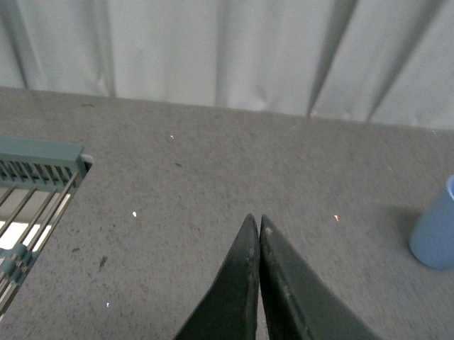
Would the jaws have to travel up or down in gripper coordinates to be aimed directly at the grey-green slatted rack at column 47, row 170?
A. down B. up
A
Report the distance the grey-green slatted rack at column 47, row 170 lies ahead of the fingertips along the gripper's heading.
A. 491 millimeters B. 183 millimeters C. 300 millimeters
C
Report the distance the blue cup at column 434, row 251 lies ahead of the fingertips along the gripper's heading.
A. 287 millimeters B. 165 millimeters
B
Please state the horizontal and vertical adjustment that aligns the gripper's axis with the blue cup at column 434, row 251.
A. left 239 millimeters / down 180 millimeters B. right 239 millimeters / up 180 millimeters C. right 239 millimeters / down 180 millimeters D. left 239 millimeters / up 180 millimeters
C
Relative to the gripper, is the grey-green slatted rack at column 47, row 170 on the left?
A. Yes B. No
A
